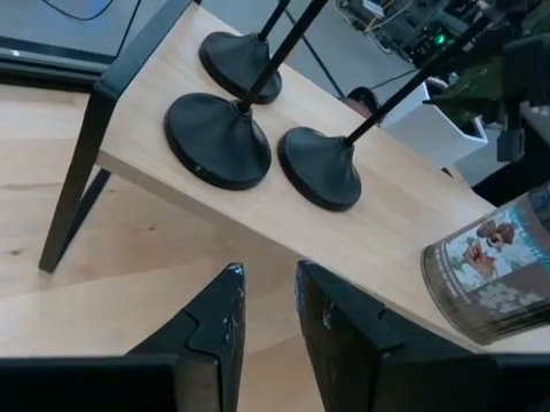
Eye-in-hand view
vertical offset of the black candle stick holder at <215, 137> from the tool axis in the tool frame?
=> 0.023 m up
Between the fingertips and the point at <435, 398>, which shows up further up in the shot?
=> the fingertips
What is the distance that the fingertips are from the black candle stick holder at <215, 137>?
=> 0.111 m
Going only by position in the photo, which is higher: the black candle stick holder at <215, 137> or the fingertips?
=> the black candle stick holder at <215, 137>
